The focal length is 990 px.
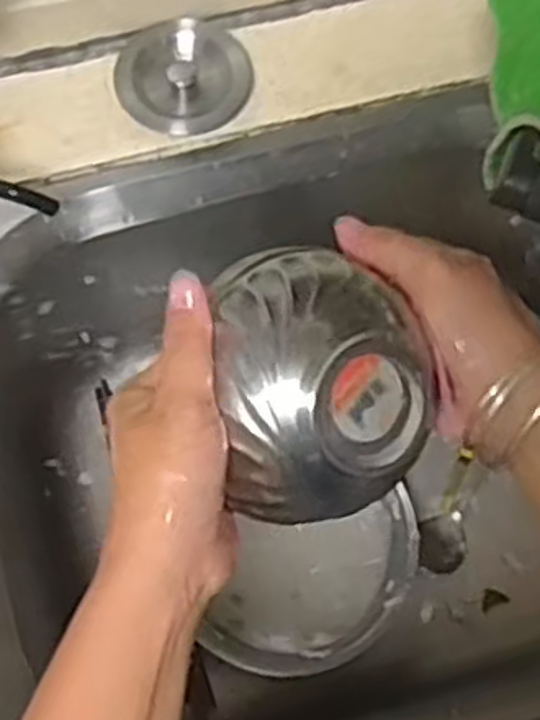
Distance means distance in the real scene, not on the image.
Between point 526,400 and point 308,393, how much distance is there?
0.100 metres

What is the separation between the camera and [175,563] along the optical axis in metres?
0.374

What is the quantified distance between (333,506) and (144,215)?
298 millimetres

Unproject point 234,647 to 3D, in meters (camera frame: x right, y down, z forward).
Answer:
(-0.024, 0.199, 0.676)

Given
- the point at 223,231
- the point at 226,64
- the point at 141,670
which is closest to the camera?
the point at 141,670

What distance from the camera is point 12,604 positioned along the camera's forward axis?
55.9cm

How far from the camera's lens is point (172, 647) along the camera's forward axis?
374 mm

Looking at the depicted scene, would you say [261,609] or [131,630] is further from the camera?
[261,609]

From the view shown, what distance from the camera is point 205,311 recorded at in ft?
1.313

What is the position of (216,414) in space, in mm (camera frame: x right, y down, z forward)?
(-21, 22, 390)

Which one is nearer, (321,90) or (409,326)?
(409,326)

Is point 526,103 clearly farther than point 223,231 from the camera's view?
No

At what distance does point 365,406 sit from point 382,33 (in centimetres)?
37.3

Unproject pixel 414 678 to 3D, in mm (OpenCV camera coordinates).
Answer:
(104, 229, 698)

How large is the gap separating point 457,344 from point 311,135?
0.859 ft

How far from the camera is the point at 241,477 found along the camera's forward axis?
40.4 centimetres

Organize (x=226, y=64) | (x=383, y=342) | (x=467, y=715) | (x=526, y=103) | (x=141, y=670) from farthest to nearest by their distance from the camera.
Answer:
(x=226, y=64)
(x=467, y=715)
(x=526, y=103)
(x=383, y=342)
(x=141, y=670)

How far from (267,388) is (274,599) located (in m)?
0.370

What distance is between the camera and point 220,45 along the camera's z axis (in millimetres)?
653

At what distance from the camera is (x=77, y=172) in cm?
62.4

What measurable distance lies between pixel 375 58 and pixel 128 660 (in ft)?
1.497

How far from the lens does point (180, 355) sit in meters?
0.390

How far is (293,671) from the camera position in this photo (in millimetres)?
672
